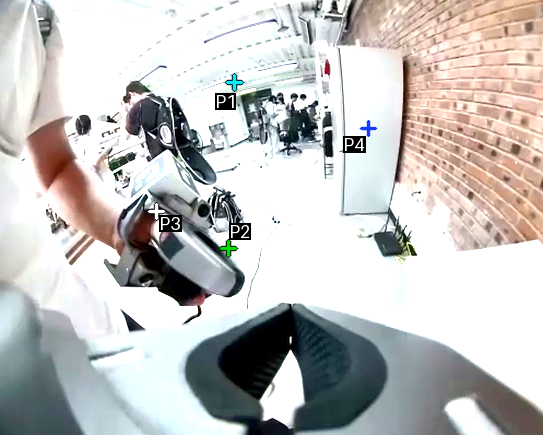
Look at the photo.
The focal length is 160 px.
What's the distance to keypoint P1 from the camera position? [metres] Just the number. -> 4.37
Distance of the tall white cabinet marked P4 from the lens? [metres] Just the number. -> 1.12
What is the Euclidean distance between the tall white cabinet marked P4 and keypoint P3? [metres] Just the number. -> 1.51
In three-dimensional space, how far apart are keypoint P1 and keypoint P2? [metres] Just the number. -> 5.35
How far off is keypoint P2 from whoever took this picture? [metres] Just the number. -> 1.63
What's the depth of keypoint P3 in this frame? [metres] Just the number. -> 0.16
